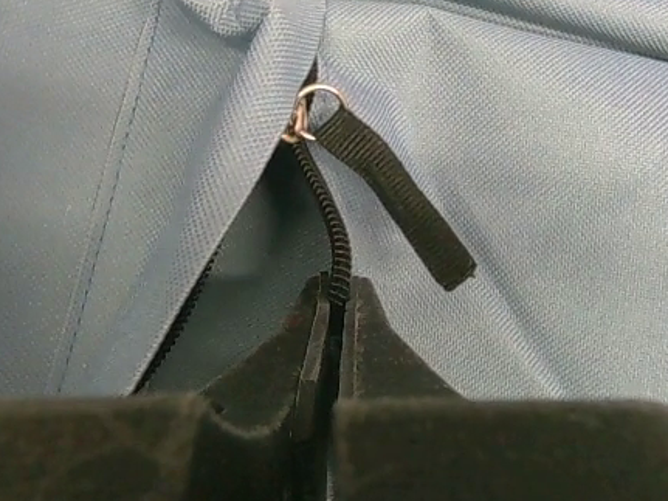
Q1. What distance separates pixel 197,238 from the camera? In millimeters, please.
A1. 141

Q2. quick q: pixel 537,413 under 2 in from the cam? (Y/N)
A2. Y

